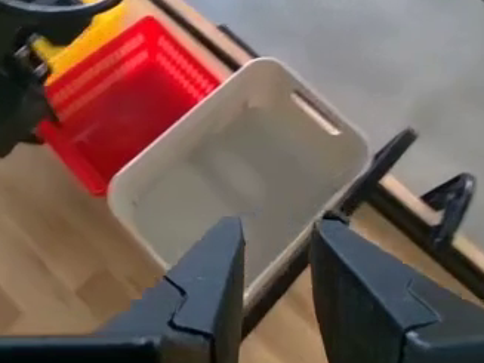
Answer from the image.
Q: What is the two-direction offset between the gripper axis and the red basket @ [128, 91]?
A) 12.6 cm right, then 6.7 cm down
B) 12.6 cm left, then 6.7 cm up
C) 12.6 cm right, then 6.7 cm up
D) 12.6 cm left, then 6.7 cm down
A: D
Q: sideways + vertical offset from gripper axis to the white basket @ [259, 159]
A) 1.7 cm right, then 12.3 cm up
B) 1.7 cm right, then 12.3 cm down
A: B
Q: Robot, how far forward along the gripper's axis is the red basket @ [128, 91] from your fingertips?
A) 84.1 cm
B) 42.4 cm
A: B
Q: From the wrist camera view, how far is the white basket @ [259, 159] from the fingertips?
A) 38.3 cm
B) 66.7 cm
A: A
